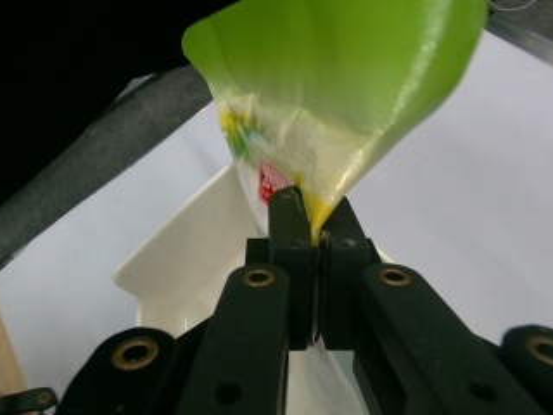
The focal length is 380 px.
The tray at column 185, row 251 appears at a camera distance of 25.9 cm.
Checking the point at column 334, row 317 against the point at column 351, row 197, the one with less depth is the point at column 334, row 317.
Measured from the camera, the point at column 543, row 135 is 29.2 cm away.
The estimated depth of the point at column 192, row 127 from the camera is 38.7 cm.
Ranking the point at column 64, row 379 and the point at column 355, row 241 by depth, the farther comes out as the point at column 64, row 379.
